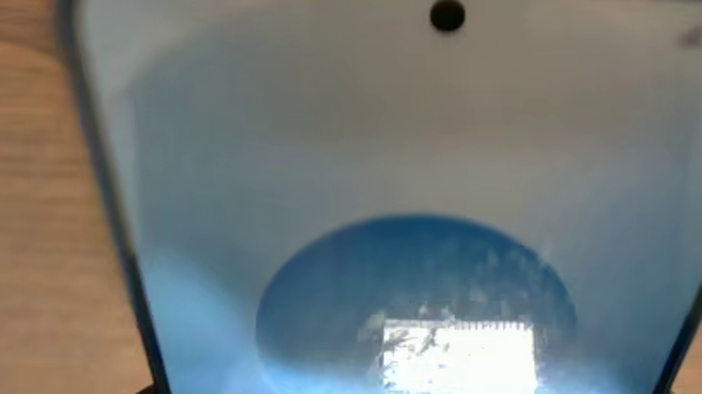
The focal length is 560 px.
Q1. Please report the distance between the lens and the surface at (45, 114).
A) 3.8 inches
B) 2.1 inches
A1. A

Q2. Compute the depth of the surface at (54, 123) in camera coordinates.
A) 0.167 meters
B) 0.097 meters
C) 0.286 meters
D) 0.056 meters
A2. B

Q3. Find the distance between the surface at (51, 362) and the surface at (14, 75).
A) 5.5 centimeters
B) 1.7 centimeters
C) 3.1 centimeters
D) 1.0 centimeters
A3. A

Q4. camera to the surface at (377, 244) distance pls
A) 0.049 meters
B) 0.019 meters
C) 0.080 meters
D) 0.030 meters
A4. C

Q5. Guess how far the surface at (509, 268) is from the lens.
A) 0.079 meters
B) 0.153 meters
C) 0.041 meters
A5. A

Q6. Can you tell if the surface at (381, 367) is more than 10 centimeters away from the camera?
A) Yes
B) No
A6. B

